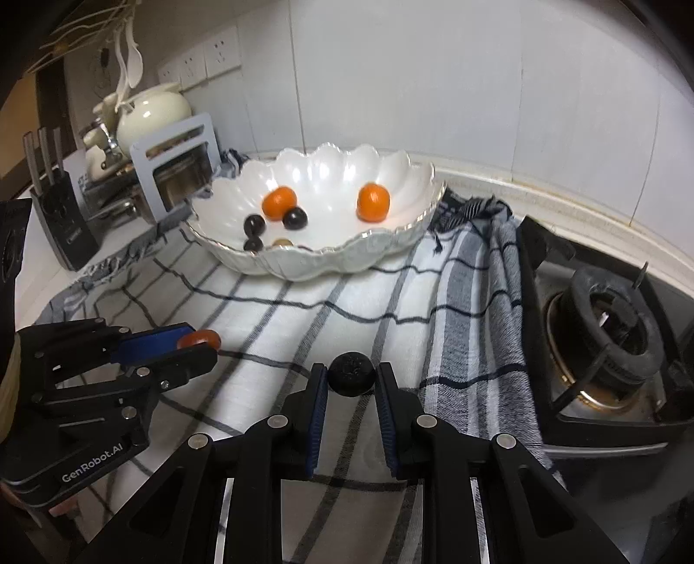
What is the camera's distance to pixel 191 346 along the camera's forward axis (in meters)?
0.124

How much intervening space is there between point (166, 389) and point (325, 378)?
3.13 inches

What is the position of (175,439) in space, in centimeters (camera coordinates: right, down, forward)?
(-12.7, 10.2, 14.4)

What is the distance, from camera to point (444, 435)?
6.9 centimetres

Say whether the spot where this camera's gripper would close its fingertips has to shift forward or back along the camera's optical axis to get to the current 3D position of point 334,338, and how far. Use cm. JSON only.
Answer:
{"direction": "forward", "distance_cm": 7.2}

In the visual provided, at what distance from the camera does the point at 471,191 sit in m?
0.348

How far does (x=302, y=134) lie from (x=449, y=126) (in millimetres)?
238

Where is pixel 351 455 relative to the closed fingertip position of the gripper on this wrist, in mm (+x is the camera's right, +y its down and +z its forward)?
(-1, 57, 11)

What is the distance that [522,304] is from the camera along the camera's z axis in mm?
163

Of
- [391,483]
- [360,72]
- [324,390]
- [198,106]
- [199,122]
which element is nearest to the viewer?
[324,390]

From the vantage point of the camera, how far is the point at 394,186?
33.3 centimetres

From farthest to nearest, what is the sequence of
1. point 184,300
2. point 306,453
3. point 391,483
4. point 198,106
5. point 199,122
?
point 198,106 → point 199,122 → point 184,300 → point 391,483 → point 306,453

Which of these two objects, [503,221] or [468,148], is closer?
[503,221]

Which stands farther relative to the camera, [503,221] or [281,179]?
[281,179]

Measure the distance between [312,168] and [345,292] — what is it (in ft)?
0.780

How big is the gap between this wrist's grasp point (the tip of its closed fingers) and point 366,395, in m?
0.048

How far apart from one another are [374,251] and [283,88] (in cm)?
35.7

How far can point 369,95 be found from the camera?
12.11 inches

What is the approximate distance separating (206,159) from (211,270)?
302mm

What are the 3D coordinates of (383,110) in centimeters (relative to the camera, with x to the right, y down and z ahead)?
(4.8, -27.5, 31.9)

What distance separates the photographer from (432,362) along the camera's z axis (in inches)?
6.55

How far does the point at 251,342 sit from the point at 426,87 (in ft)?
1.246

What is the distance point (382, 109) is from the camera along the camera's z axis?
1.043 ft

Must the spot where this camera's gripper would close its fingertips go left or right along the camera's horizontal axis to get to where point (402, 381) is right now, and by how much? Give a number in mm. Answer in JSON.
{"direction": "right", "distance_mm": 34}

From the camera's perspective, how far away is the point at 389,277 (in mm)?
245

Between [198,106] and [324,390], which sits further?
[198,106]

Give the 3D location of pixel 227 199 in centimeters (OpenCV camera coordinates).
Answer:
(-16.0, -12.9, 30.6)
